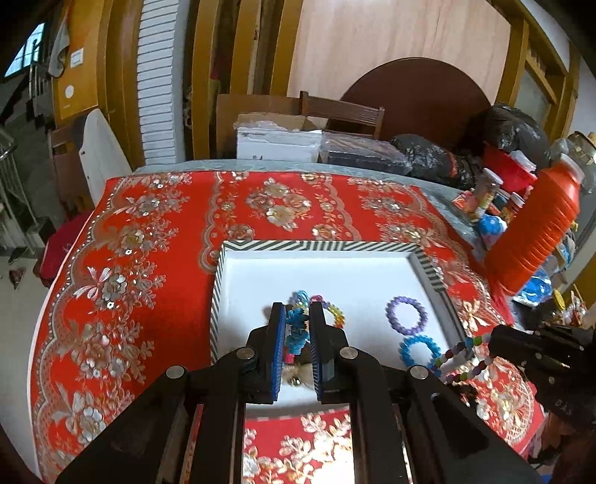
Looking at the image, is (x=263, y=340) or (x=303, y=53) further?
(x=303, y=53)

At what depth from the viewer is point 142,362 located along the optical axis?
0.661 feet

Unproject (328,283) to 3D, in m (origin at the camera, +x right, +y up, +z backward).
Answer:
(0.043, -0.047, -0.326)

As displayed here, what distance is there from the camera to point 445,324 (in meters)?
0.293

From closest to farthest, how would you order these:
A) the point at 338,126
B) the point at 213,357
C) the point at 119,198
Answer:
the point at 213,357 < the point at 119,198 < the point at 338,126

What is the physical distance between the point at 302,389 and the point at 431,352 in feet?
0.630

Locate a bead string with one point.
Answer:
(464, 357)

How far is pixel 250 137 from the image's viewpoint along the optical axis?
0.604 metres

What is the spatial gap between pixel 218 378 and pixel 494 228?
742mm

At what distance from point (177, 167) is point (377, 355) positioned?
1.971ft

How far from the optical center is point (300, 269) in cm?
33.6

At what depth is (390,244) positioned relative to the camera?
0.360 metres

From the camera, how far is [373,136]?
926 mm

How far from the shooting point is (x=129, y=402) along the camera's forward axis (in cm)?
16.1

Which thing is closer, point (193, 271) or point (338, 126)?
point (193, 271)

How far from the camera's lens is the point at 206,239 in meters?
0.356

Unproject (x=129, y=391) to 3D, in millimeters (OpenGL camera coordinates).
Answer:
(-194, -163, -170)

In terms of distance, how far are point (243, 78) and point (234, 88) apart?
57mm
